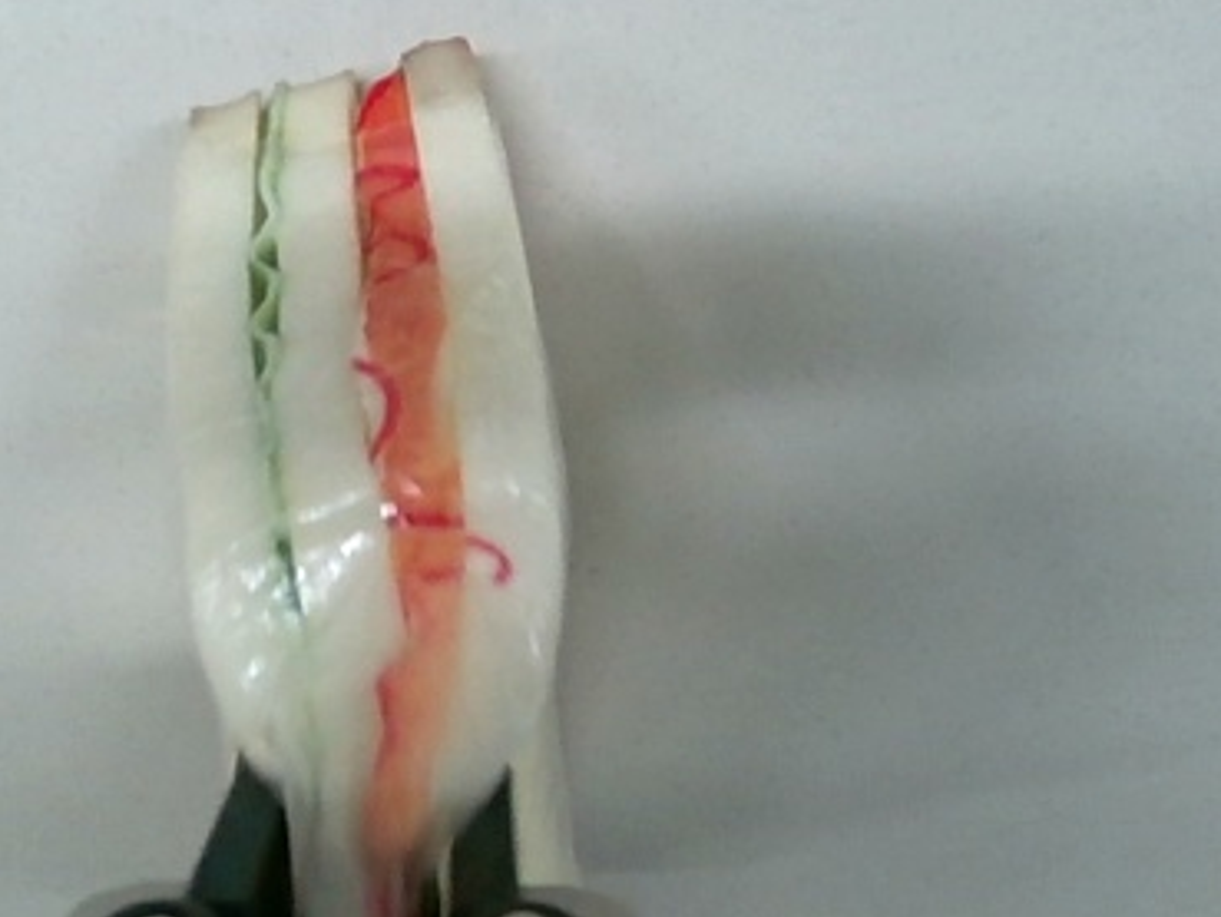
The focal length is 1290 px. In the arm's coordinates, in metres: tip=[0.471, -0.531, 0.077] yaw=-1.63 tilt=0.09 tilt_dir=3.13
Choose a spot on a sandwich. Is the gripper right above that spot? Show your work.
Sandwich: pixel (368, 432)
Where the gripper would land: (380, 829)
Gap right in the image ≈ -0.001 m
Gap up in the image ≈ 0.048 m
Image right, in the arm's axes = (cos(yaw), sin(yaw)) = (cos(-1.63), sin(-1.63)) = (-0.059, -0.998)
Image up, in the arm's axes = (-sin(yaw), cos(yaw)) = (0.998, -0.059)
Move = gap right · image right + gap up · image up = -0.001 · (-0.059, -0.998) + 0.048 · (0.998, -0.059) = (0.048, -0.002) m
Goal = tip + move = (0.471, -0.531) + (0.048, -0.002) = (0.519, -0.533) m
Length of the move = √(0.048² + (-0.002)²) = 0.048 m
Lined up (within 0.02 m)? 0.048 ≥ 0.02, so no
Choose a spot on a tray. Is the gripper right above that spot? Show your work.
Tray: pixel (997, 206)
Where the gripper would land: (380, 829)
Gap right in the image ≈ 0.102 m
Gap up in the image ≈ 0.070 m
Image right, in the arm's axes = (cos(yaw), sin(yaw)) = (cos(-1.63), sin(-1.63)) = (-0.059, -0.998)
Image up, in the arm's axes = (-sin(yaw), cos(yaw)) = (0.998, -0.059)
Move = gap right · image right + gap up · image up = 0.102 · (-0.059, -0.998) + 0.070 · (0.998, -0.059) = (0.064, -0.106) m
Goal = tip + move = (0.471, -0.531) + (0.064, -0.106) = (0.535, -0.637) m
Length of the move = √(0.064² + (-0.106)²) = 0.124 m
Lined up (within 0.02 m)? 0.124 ≥ 0.02, so no
